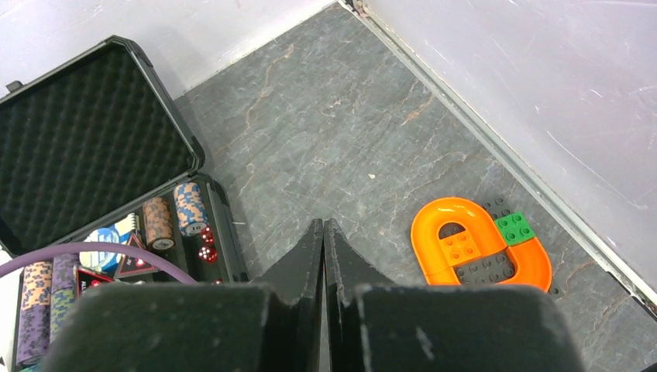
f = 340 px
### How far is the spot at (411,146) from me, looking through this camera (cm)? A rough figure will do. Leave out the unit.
48

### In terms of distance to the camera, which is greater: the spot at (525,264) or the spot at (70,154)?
spot at (70,154)

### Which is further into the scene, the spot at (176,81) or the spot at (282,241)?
spot at (176,81)

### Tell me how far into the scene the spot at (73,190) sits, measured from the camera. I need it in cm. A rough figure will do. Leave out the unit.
51

